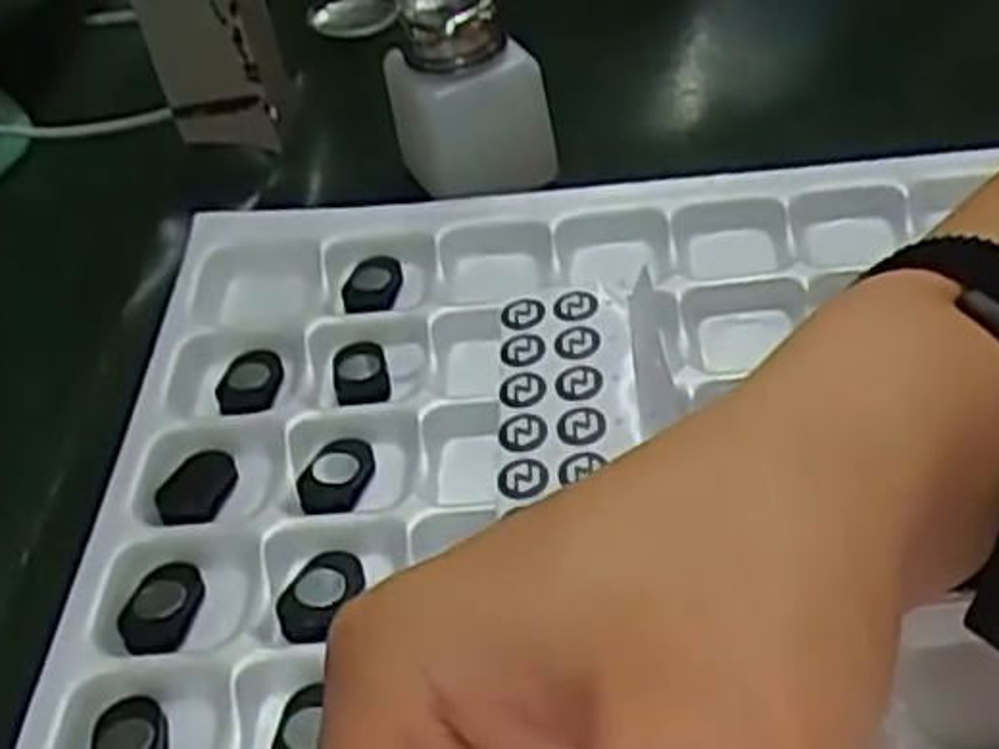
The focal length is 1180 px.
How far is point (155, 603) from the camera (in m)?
0.326
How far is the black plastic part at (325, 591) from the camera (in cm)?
32.7
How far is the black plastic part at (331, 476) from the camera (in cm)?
36.2
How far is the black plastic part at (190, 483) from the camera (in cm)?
36.1
